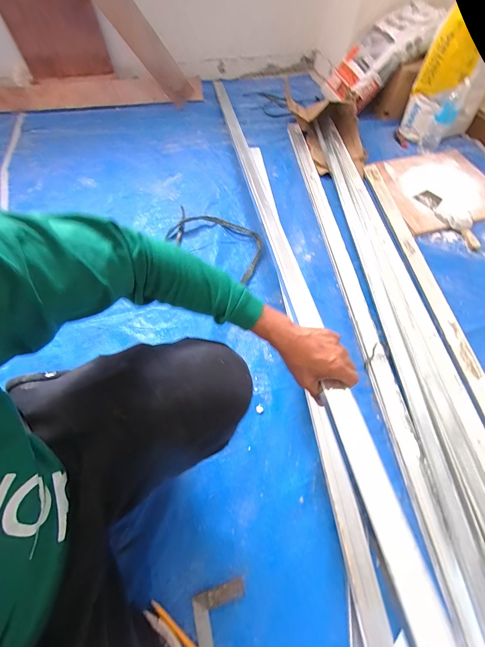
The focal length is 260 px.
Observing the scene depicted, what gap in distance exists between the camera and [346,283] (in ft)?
2.762

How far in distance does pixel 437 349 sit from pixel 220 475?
66.9 centimetres

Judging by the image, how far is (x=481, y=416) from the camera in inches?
25.64

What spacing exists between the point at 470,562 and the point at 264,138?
4.993 ft

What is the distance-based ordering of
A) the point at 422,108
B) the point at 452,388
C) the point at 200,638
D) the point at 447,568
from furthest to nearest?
the point at 422,108
the point at 452,388
the point at 447,568
the point at 200,638

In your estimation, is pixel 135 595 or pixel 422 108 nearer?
pixel 135 595

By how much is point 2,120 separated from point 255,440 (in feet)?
6.599

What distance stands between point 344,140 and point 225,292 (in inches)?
45.22

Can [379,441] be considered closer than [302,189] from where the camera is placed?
Yes

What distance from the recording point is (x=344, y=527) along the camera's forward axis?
20.84 inches

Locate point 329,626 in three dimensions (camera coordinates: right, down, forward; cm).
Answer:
(16.0, 55.6, 47.6)

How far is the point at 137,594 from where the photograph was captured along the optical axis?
49.4 cm

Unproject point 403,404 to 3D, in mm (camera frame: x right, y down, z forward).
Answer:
(406, 205, 654)

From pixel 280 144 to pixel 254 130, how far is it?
0.480 ft

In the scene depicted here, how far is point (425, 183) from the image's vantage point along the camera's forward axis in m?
1.034

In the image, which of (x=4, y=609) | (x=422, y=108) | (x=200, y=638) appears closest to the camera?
(x=4, y=609)

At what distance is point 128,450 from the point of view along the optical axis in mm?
293

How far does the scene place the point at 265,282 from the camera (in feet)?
2.766

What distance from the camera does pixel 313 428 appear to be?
635 millimetres

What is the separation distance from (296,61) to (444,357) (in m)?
1.733

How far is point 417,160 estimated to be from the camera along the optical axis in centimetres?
111.2

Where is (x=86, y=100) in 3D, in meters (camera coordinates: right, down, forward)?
(-0.832, -1.192, 1.387)

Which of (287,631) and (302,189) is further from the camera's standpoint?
(302,189)
